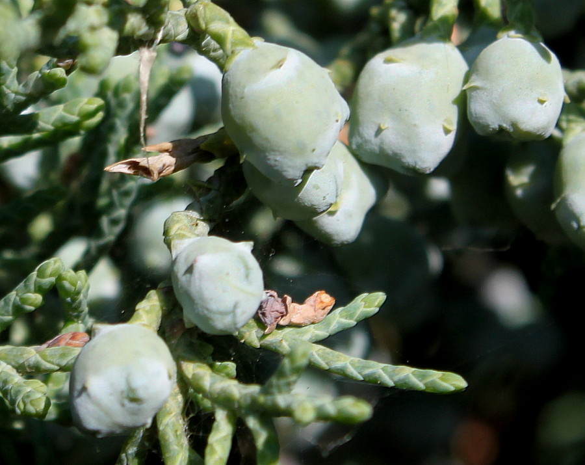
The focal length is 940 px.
> Need depth of the dried brown leaf near (164,159) from the camera.
6 centimetres
> distance camera the juniper branch near (374,369)
6 centimetres
> What's the depth of the orange dried leaf near (307,309) in this frame?
6 centimetres
> Find the real distance, not the image one, between the juniper branch near (374,369) and the unripe juniper cone near (281,111).
2 centimetres
> Can you tell how far the unripe juniper cone near (281,111) is from the camera?
6 centimetres
> Is the spot at pixel (336,224) less than 10 centimetres out from the lens? Reply YES or NO.
YES
> How far away does the spot at pixel (109,356) sit from the point where this was shot?
5 centimetres
